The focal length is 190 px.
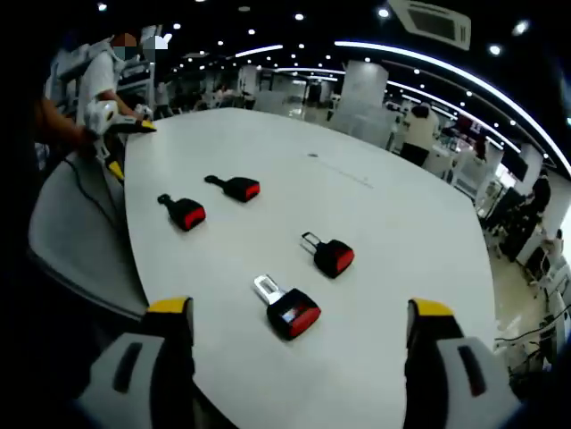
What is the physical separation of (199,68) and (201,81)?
1.807 feet

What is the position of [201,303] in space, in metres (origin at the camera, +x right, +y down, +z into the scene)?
(-0.113, 0.105, 0.199)

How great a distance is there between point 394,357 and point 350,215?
28.6 cm

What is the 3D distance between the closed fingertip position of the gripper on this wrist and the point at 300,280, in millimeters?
127

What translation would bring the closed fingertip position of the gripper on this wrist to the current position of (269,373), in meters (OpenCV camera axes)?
(-0.027, 0.100, 0.023)

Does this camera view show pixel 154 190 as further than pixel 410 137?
No

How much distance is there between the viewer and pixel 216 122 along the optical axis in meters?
1.026

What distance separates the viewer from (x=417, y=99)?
405.0cm

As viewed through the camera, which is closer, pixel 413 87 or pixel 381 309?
pixel 381 309

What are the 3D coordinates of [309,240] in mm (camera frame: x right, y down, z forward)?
(28, 35, 305)

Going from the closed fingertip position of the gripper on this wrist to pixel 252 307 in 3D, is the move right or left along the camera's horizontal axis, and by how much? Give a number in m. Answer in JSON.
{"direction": "left", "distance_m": 0.052}

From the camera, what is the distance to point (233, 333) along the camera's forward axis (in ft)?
0.585

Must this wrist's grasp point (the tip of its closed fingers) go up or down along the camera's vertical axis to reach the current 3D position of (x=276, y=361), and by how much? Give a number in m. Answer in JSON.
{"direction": "down", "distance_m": 0.091}

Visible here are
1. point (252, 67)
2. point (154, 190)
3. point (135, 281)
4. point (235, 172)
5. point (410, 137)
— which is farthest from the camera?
point (252, 67)

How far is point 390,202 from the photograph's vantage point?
0.462m

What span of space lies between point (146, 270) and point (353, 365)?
30.6 centimetres

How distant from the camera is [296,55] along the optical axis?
4.847 metres

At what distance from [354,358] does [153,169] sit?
2.185 ft

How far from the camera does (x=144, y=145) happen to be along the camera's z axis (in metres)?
0.655

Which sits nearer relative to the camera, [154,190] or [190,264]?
[190,264]

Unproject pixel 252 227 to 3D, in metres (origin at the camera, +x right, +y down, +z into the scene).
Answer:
(-0.067, 0.014, 0.320)

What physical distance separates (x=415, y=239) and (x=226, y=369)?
41.8 centimetres

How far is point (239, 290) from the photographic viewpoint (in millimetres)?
224

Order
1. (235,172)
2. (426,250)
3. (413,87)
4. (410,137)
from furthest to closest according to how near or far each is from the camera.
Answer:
(413,87) → (410,137) → (235,172) → (426,250)

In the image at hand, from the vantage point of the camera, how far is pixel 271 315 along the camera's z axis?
0.185 m

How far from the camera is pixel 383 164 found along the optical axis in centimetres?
72.6

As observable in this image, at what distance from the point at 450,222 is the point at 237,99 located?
559.1 centimetres
